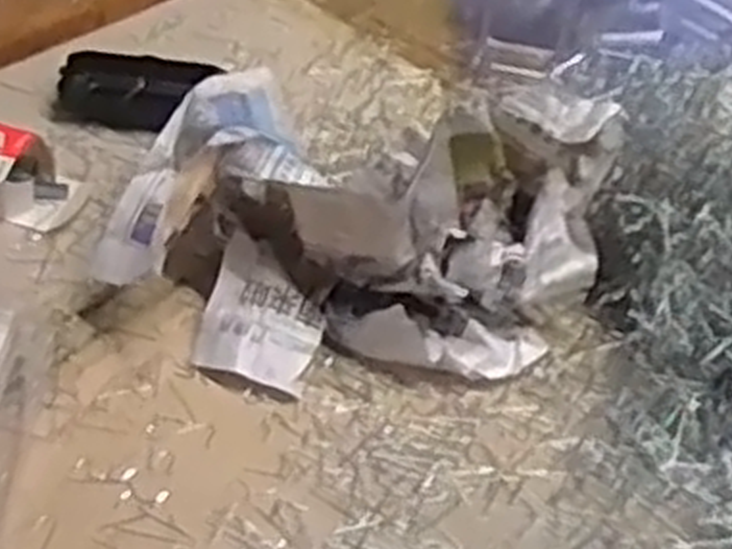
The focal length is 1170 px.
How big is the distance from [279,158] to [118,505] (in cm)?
20.3

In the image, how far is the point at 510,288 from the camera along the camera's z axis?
63.9 cm

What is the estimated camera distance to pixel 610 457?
0.61 m

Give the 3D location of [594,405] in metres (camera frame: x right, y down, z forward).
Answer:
(0.116, 0.069, 0.636)

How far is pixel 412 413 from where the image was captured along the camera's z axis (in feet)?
2.04

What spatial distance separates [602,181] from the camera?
2.210 ft

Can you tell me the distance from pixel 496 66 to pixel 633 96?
200 mm

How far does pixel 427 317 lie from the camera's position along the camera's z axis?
0.66 m

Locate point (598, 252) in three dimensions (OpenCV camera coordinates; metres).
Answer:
(0.124, -0.012, 0.668)

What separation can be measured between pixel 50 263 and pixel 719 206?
0.36 m

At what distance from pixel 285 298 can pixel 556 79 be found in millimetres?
184

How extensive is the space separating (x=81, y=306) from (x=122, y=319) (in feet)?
0.08

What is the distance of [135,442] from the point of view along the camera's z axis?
0.58 meters

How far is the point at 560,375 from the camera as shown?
2.126 feet

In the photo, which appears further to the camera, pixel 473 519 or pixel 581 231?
pixel 581 231

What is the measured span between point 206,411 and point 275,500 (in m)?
0.06

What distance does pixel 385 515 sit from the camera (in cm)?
57.3

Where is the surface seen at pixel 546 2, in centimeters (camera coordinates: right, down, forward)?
(12.5, -19.4, 86.6)

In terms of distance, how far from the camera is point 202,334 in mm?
625
